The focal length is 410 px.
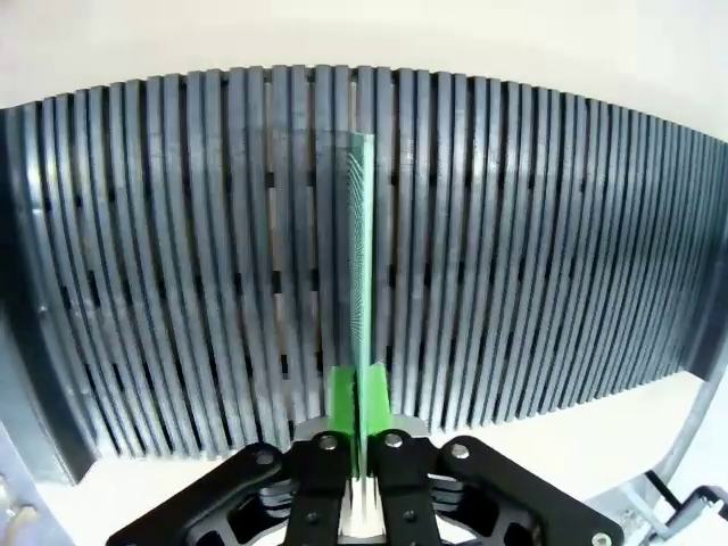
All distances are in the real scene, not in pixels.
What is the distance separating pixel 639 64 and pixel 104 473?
1.359 ft

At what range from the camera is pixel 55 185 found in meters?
0.127

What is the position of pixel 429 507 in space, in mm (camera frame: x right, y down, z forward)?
(14, 50, 79)

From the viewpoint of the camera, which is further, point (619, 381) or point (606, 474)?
point (606, 474)

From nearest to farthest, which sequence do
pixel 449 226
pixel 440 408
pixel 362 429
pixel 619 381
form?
1. pixel 362 429
2. pixel 449 226
3. pixel 440 408
4. pixel 619 381

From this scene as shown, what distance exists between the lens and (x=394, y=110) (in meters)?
0.150

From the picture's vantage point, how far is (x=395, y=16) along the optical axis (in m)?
0.154

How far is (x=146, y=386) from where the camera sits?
0.542 feet

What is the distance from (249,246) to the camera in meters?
0.154

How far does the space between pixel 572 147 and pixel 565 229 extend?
0.040 metres

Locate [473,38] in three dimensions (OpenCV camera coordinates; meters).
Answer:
(0.051, -0.112, 0.164)

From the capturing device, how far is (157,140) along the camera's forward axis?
13.2cm

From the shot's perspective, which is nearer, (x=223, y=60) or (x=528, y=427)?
(x=223, y=60)

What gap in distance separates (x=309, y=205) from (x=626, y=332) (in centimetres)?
20.4

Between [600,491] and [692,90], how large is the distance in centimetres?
37.7

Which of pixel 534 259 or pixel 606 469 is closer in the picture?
pixel 534 259

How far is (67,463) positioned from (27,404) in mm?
38

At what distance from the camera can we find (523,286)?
18.8 cm

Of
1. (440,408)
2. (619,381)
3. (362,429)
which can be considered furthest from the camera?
(619,381)

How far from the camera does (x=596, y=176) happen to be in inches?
6.96

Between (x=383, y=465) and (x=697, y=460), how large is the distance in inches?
118.09

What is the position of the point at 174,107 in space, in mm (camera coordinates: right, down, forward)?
(-68, -62, 130)

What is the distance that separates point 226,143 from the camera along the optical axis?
0.142 metres
